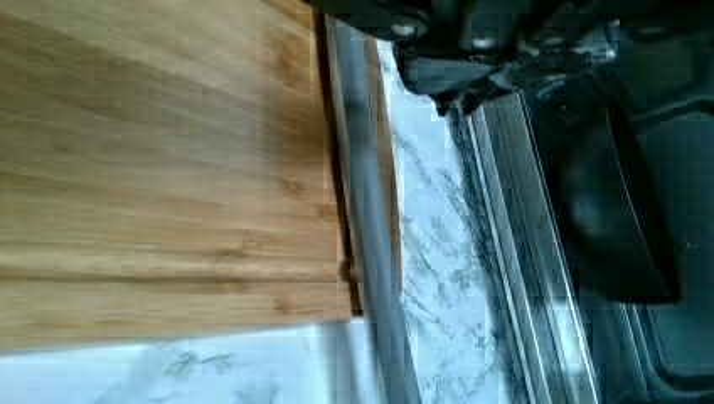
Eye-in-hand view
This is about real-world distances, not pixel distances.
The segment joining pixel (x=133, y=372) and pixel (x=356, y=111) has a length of 13.2 centimeters.
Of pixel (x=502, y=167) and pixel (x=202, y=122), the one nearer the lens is pixel (x=202, y=122).
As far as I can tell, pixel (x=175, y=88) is 17.3 centimeters from the camera.
